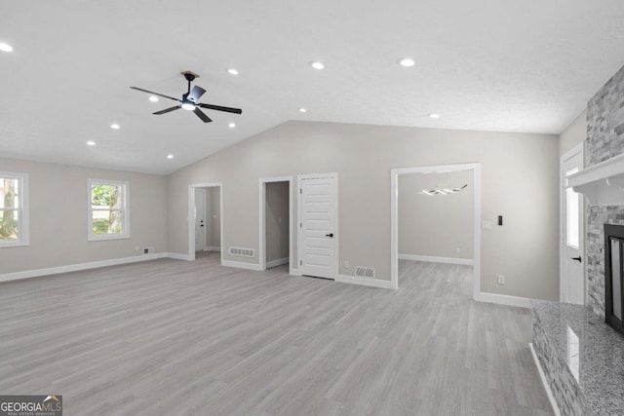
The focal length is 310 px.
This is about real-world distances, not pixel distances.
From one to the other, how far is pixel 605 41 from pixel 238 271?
670 cm

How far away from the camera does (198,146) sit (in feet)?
23.8

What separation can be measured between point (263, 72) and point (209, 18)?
1.15 metres

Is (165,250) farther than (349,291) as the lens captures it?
Yes

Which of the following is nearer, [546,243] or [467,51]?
[467,51]

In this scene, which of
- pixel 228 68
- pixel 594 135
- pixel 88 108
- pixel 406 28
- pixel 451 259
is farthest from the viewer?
pixel 451 259

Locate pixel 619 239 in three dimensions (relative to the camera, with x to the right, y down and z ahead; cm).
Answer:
(225, 23, 225)

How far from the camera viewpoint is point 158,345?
324 centimetres

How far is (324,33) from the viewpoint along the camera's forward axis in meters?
2.59

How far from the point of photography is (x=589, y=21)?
1.80m

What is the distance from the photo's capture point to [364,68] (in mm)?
3137

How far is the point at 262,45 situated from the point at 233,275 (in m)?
4.87

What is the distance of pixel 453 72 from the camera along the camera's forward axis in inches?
113

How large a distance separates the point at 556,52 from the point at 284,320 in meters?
3.76

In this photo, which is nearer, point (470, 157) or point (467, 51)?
point (467, 51)

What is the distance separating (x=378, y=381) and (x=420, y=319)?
5.59 ft

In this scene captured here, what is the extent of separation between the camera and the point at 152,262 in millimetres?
8273

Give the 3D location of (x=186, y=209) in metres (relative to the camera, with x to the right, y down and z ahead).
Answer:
(-3.56, 0.06, 8.71)

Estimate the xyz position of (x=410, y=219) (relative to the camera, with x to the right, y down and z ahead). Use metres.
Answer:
(2.75, 0.33, 8.52)

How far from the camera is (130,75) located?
4.02m

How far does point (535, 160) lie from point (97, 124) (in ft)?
23.3

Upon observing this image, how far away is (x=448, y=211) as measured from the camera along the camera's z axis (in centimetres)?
806

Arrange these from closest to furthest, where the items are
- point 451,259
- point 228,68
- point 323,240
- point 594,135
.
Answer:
point 594,135
point 228,68
point 323,240
point 451,259
